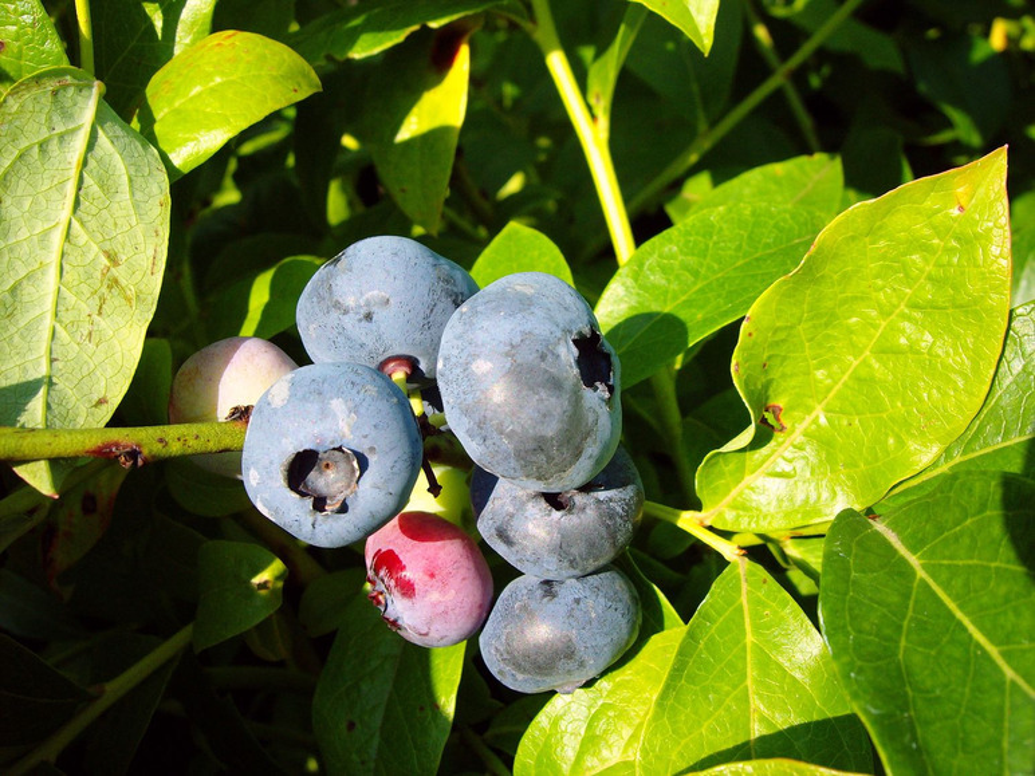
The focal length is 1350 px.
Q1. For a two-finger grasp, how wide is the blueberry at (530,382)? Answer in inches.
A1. 0.6 inches

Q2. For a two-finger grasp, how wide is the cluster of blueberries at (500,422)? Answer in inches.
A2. 1.5 inches

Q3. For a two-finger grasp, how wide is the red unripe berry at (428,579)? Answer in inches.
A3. 0.5 inches

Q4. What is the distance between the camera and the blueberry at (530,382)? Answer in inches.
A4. 3.8 inches

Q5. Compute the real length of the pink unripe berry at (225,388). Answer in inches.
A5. 0.5 inches

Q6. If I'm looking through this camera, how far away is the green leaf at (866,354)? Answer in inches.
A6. 4.4 inches

